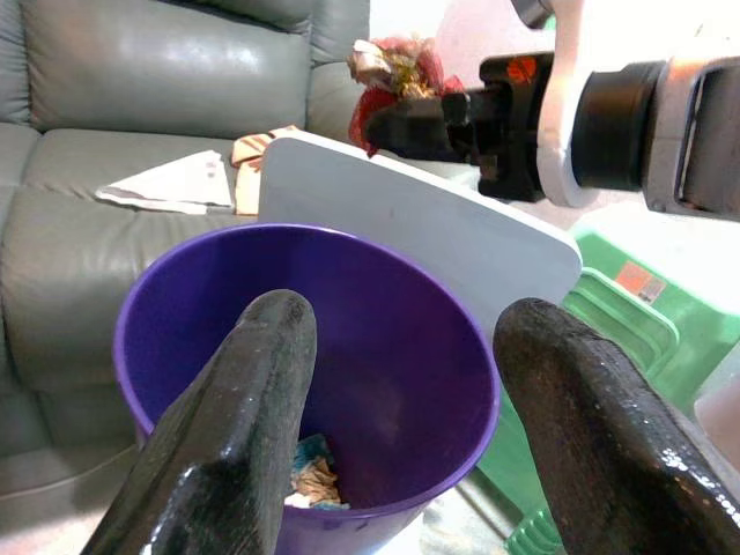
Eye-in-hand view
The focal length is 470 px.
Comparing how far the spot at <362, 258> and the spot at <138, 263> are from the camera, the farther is the spot at <138, 263>.
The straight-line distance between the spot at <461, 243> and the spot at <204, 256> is 26.7 centimeters.
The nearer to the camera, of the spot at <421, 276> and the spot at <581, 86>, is the spot at <581, 86>.
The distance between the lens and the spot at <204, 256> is 38.9 centimeters.
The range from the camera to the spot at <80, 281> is 56.0 centimeters.
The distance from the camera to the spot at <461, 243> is 51.1 centimeters.
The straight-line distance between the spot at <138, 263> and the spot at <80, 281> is 6.8 centimeters.
